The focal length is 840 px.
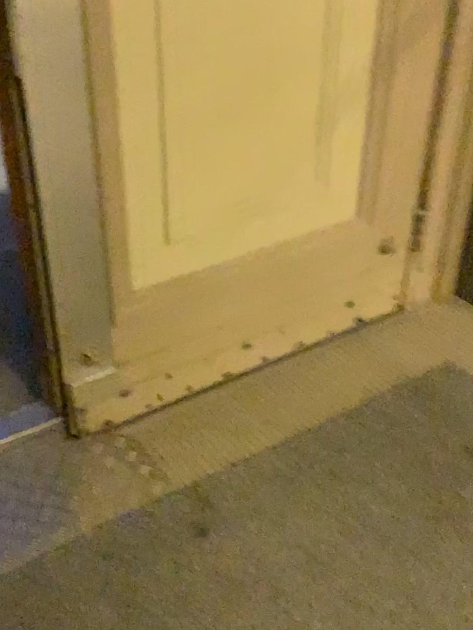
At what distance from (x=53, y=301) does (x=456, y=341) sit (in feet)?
3.99

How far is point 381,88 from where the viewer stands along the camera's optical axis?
213 centimetres

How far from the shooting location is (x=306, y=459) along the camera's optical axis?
2.05 m

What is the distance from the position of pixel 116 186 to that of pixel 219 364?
0.65 meters

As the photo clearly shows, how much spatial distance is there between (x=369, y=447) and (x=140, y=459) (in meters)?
0.56

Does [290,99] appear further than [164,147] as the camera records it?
Yes

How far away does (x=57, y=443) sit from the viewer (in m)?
2.05

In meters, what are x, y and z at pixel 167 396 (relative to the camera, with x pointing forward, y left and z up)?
(2.19, 0.18, -0.21)

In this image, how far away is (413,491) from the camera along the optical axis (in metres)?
1.97

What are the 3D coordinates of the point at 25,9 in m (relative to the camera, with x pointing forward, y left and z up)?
(1.49, 0.38, 0.56)

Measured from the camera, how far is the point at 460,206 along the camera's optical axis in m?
2.51

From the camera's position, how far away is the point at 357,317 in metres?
2.52

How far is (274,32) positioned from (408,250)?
90cm

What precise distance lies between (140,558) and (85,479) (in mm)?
266

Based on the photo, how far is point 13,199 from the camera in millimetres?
1728

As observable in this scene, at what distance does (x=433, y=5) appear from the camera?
2.10 meters

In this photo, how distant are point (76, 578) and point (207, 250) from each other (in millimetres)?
817

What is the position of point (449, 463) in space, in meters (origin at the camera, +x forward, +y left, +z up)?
(2.04, -0.51, -0.36)

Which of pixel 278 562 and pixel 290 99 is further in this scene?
pixel 290 99

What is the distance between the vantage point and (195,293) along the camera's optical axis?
6.88ft
